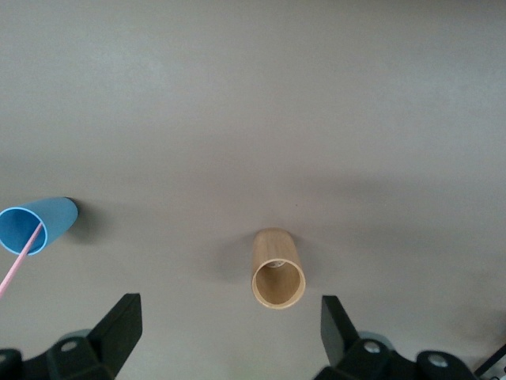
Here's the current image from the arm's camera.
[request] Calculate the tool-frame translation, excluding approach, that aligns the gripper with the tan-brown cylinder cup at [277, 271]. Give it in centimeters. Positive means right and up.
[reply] 5.6, -13.1
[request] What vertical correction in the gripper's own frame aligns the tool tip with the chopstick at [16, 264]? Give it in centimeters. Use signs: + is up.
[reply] -8.2
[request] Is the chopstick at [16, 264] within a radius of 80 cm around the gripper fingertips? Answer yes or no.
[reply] Yes.
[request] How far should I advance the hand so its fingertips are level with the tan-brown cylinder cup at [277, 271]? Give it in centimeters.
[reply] 37.9
